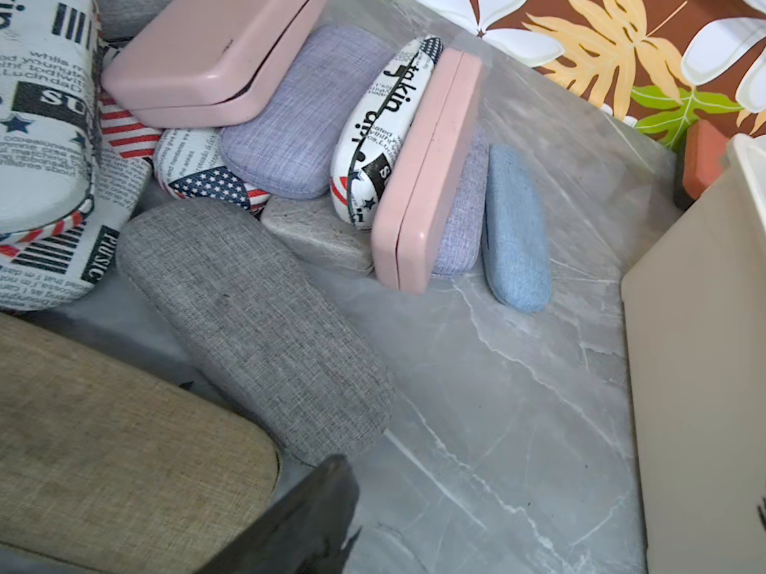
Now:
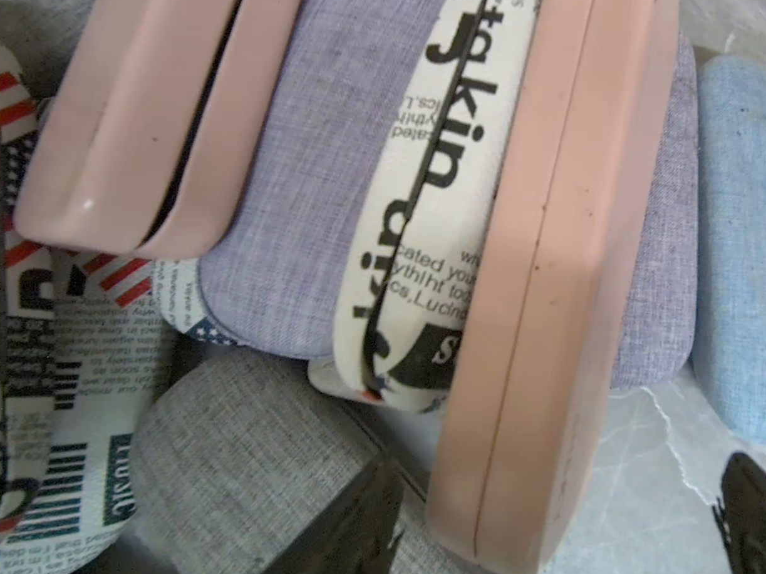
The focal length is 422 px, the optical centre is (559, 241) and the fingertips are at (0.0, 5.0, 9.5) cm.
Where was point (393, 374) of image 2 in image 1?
[364, 169]
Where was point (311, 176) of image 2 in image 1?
[308, 107]
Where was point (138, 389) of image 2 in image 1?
[125, 206]
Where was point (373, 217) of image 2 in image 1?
[360, 114]
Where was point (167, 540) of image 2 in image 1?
[155, 278]
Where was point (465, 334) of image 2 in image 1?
[397, 162]
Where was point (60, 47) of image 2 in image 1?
[106, 16]
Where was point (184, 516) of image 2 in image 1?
[174, 264]
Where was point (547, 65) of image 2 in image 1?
[436, 88]
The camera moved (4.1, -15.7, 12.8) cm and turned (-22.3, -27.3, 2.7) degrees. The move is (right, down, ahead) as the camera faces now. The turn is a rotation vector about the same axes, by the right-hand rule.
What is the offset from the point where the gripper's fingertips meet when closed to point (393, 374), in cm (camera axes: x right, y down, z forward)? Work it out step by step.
Match in image 1: (364, 169)
Lens distortion: small
With the camera's turn undone = (364, 169) rotated by (22.3, 27.3, -2.7) degrees = (561, -1)
Disparity in y = -1 - 374 = -375 px
Pixels from centre = -1 - 241 = -242 px
Depth = (focal length × move down - pixels from centre × move ahead) / disparity = (422 × (-15.7) - (-242) × 12.8) / (-375) = (-6625.4 - (-3097.6)) / (-375) = -3527.8 / (-375) = 9.4 cm
Right of the camera ≈ -3.7 cm
Down from the camera ≈ 2.8 cm
From the fingertips = (right, down, depth) - fingertips = (-3.7, 2.8, 9.4) - (0.0, 5.0, 9.5) = (-3.7, -2.2, -0.1) cm
Between the fingers? no
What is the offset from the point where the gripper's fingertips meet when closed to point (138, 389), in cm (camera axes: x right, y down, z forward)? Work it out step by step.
Match in image 1: (125, 206)
Lens distortion: small
With the camera's turn undone = (125, 206) rotated by (22.3, 27.3, -2.7) degrees = (395, 73)
Disparity in y = 73 - 389 = -316 px
Pixels from centre = 73 - 241 = -168 px
Depth = (focal length × move down - pixels from centre × move ahead) / disparity = (422 × (-15.7) - (-168) × 12.8) / (-316) = (-6625.4 - (-2150.4)) / (-316) = -4475 / (-316) = 14.2 cm
Right of the camera ≈ -14.2 cm
Down from the camera ≈ 4.7 cm
From the fingertips = (right, down, depth) - fingertips = (-14.2, 4.7, 14.2) - (0.0, 5.0, 9.5) = (-14.2, -0.3, 4.7) cm
Between the fingers? no
